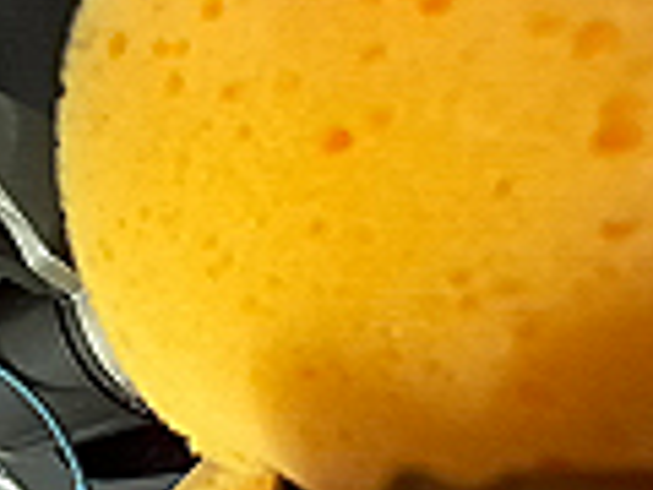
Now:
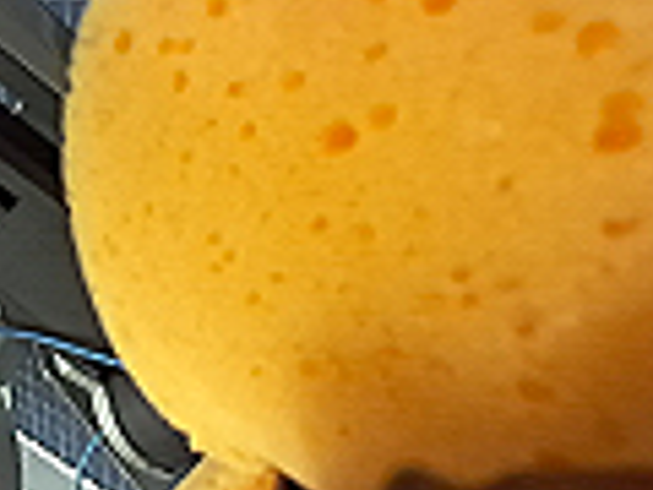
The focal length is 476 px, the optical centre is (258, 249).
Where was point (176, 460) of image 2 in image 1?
[19, 440]
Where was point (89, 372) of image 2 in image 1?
out of view
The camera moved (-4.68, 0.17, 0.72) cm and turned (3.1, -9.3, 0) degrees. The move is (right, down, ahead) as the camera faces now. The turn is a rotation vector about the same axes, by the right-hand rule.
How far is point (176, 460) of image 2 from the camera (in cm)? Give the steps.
Same point in image 1: (19, 440)
Lens distortion: small
With the camera's turn undone = (19, 440) rotated by (-3.1, 9.3, 0) degrees = (105, 457)
Parallax in x = 105 − 176 = -71 px
Pixels from centre = 105 − 258 = -153 px
Depth = (focal length × move right − pixels from centre × move ahead) / parallax = (476 × (-4.68) − (-153) × 0.72) / (-71) = (-2227.68 − (-110.16)) / (-71) = -2117.52 / (-71) = 29.8 cm
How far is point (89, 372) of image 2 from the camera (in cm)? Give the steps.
Same point in image 1: out of view, so can't triangulate
Depth ≈ 28.4 cm
